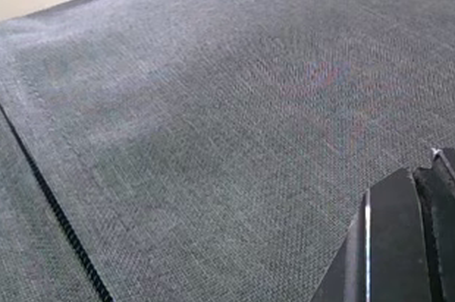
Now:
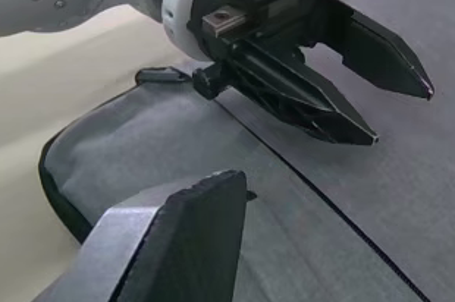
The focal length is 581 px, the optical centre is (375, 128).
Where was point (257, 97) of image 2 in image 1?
moved
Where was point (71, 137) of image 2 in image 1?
out of view
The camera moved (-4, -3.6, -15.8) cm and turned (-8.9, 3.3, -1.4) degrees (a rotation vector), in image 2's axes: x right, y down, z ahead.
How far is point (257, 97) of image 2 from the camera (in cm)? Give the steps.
Same point in image 1: it moved, so can't triangulate
Depth ≈ 26.1 cm
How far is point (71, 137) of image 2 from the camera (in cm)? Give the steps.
Same point in image 1: out of view, so can't triangulate
Depth ≈ 29.5 cm
